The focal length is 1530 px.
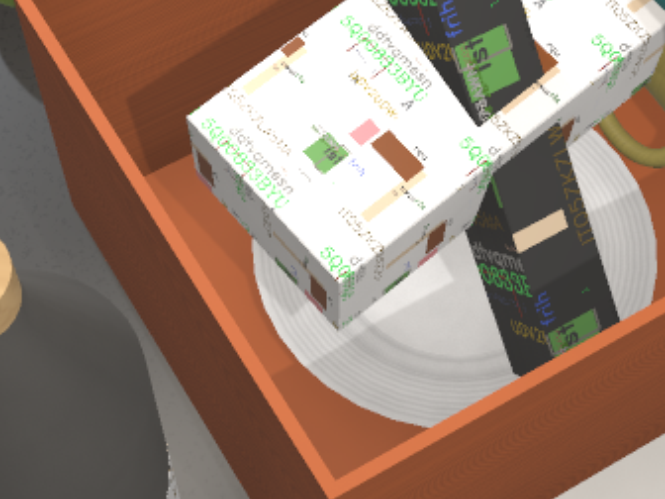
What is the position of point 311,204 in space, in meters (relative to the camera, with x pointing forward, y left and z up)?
(0.636, 0.009, 0.018)

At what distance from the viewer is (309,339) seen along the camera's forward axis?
73.9 centimetres

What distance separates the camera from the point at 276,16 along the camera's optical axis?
75.0 centimetres

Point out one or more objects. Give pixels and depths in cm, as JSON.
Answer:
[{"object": "box", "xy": [533, 187], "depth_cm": 66.6}]

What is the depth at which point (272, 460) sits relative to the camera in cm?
60.7

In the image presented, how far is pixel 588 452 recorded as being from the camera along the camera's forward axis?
0.68 meters

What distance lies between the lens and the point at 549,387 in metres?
0.57

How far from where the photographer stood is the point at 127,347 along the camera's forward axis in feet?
1.60

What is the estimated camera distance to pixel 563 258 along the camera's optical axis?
67.8 centimetres

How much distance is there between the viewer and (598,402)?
0.62m
